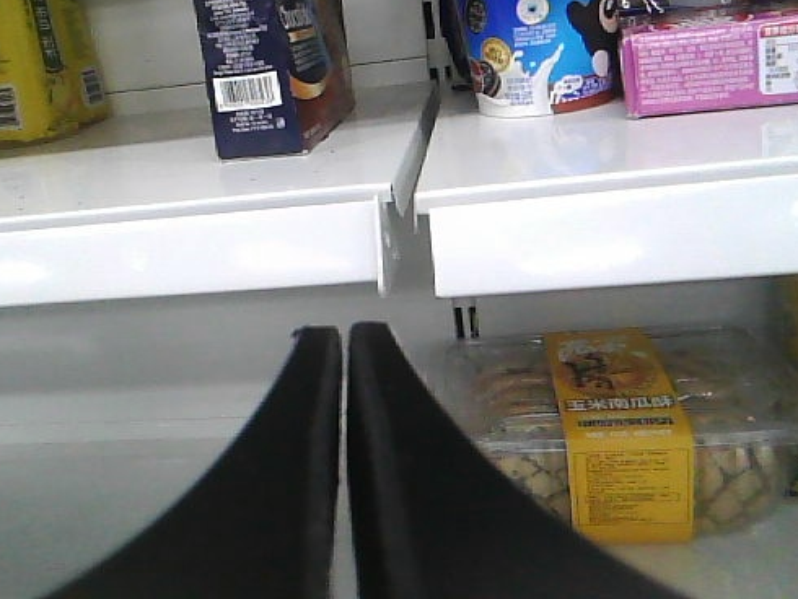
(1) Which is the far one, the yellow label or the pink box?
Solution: the yellow label
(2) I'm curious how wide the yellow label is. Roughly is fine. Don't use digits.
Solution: seven centimetres
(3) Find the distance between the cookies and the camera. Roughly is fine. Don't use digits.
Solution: thirty-five centimetres
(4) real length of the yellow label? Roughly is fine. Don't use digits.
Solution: fifteen centimetres
